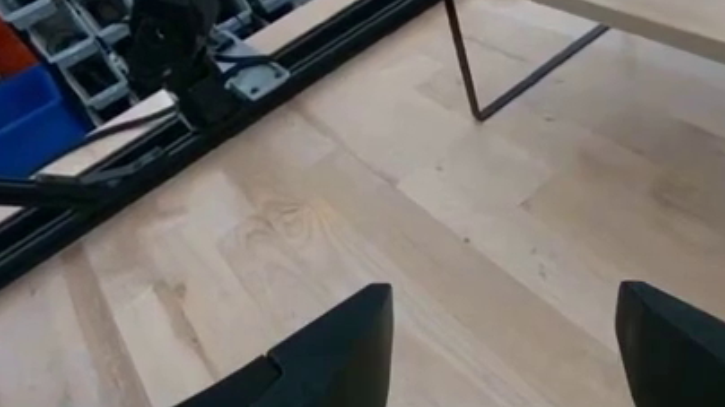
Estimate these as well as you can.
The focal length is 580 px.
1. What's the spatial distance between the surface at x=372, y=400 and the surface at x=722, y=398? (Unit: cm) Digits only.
4.9
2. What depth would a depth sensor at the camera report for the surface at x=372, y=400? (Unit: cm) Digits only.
8.9
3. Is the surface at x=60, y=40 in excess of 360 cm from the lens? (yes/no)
No.
